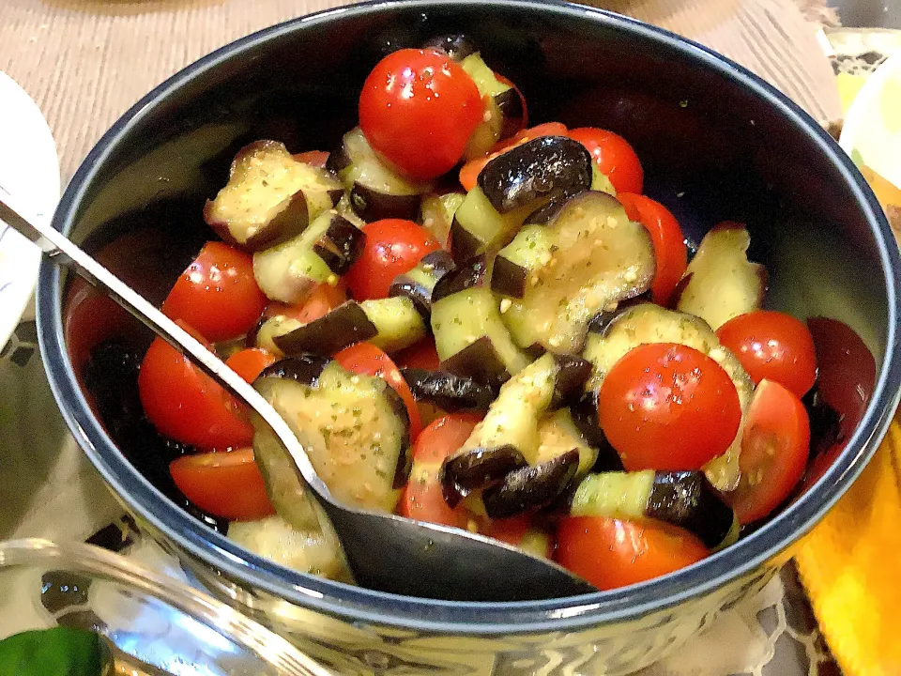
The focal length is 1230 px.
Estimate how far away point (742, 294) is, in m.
0.304
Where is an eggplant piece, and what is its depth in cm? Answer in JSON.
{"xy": [659, 501], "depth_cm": 24.1}
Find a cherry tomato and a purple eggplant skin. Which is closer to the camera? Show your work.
Cherry tomato: at (624, 550), depth ~ 24.4 cm
Purple eggplant skin: at (536, 173), depth ~ 27.6 cm
Depths: 24.4 < 27.6
Closer: cherry tomato
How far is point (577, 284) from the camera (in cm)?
28.8
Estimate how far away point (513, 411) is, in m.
0.255
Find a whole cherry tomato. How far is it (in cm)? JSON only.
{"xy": [667, 408], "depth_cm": 24.9}
